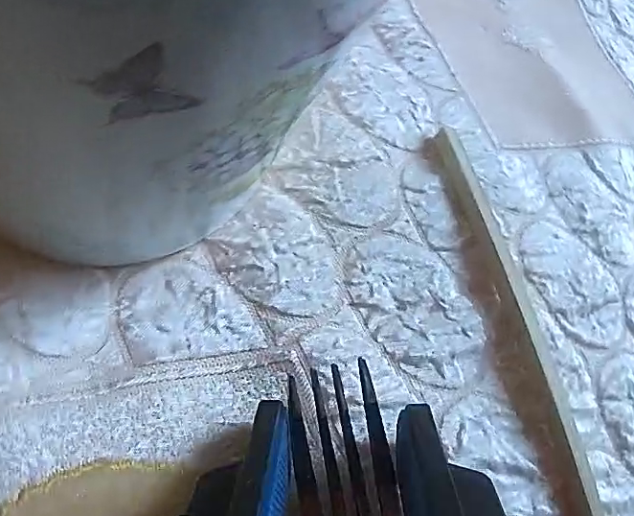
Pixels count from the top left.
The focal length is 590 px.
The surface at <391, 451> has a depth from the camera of 12.5 cm.
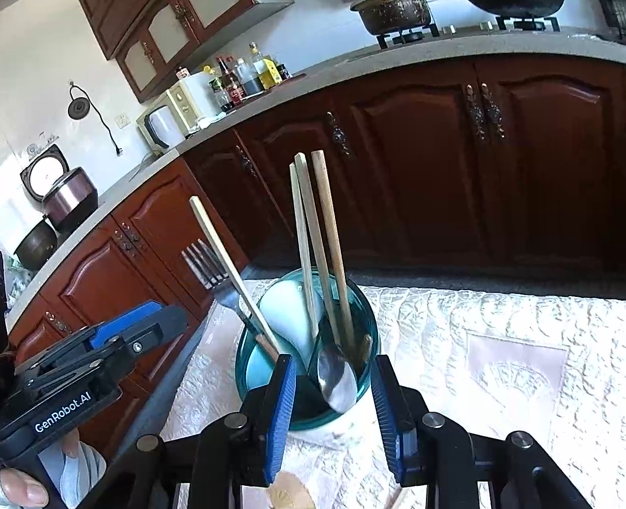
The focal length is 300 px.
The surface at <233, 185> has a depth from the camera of 120.4 cm.
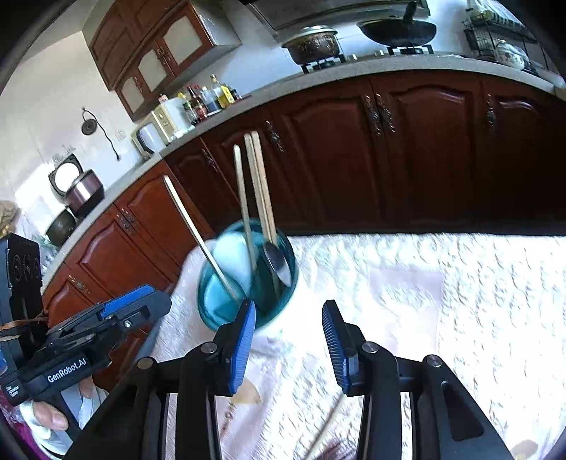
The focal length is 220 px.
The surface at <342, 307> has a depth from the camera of 27.4 cm.
